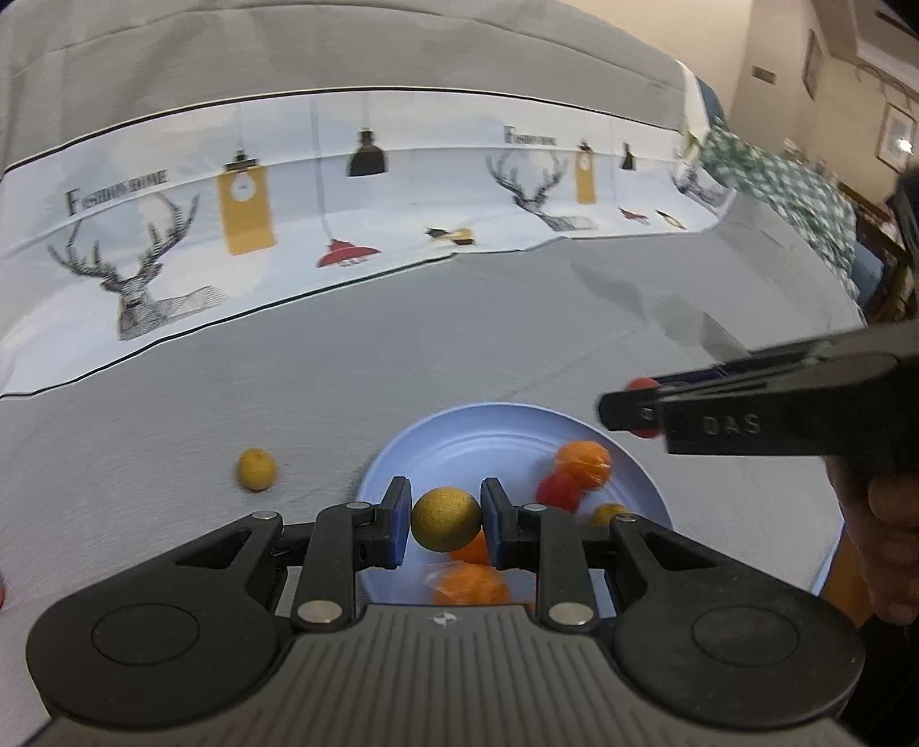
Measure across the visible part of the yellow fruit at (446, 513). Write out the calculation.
Physical size ~ 2.2 cm
Opposite edges: (446, 486), (446, 552)
Apparent size = 552 - 486 = 66 px
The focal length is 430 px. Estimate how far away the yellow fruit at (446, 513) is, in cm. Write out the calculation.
Distance from the camera = focal length * physical size / apparent size = 430 * 2.2 / 66 = 14.3 cm
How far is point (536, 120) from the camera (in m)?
0.628
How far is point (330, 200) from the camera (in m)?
0.512
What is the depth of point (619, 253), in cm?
63.0
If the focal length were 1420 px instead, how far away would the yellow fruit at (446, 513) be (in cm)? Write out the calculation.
Distance from the camera = focal length * physical size / apparent size = 1420 * 2.2 / 66 = 47.3 cm
